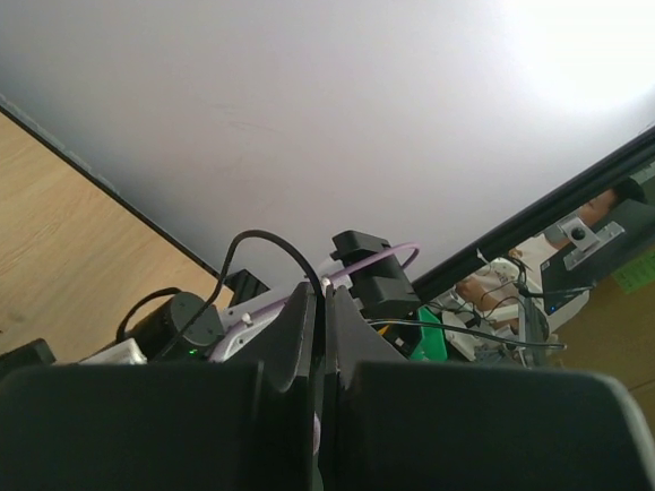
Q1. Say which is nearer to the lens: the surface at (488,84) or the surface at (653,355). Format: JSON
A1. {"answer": "surface at (488,84)"}

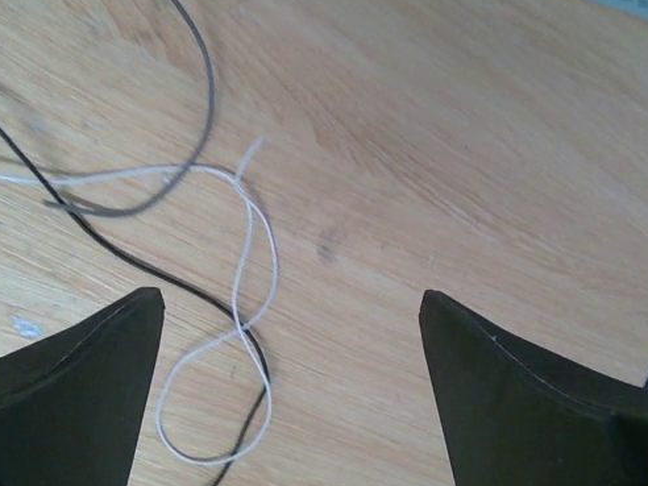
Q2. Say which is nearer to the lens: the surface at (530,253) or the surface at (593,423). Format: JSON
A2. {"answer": "surface at (593,423)"}

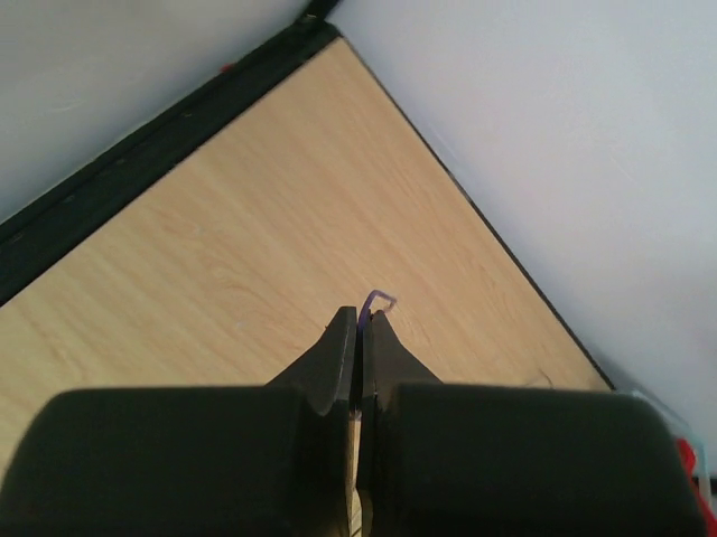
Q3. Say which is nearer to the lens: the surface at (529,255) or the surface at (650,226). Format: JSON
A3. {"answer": "surface at (650,226)"}

